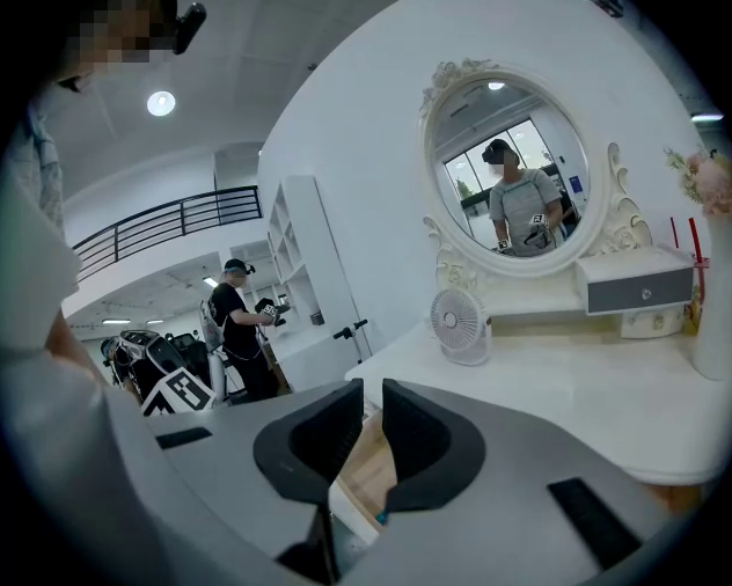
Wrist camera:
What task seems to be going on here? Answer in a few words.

Using a gripper at a dressing table

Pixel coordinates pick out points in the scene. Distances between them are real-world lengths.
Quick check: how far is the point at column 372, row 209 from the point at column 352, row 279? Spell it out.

twenty inches

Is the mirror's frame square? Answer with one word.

No

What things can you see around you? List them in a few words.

Mirror, fan, vanity table, drawers, vase with flowers, shelves, railing, people

